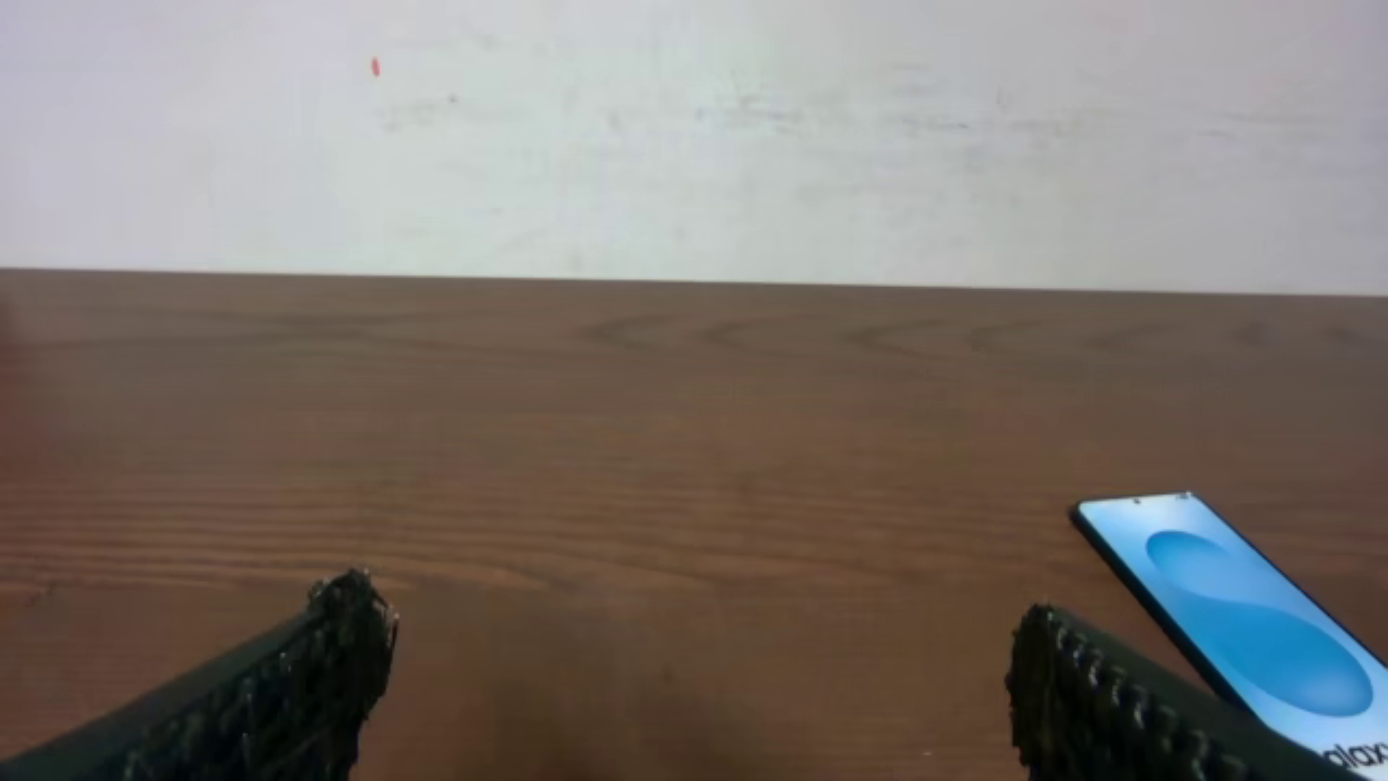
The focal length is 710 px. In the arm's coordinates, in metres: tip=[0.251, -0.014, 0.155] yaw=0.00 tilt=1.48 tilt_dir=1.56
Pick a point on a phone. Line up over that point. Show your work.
Phone: at (1265, 643)
Spot straight below the gripper: below the image
Error right in the image ≈ 0.251 m
Error up in the image ≈ 0.136 m
Image right, in the arm's axes = (cos(yaw), sin(yaw)) = (cos(0.00), sin(0.00)) = (1.000, 0.000)
Image up, in the arm's axes = (-sin(yaw), cos(yaw)) = (0.000, 1.000)
Move = error right × image right + error up × image up = 0.251 × (1.000, 0.000) + 0.136 × (0.000, 1.000) = (0.251, 0.136) m
Goal = tip + move = (0.251, -0.014) + (0.251, 0.136) = (0.502, 0.122) m
Distance to move = √(0.251² + 0.136²) = 0.285 m
Lined up to begin with (within 0.02 m)? 0.285 ≥ 0.02, so no
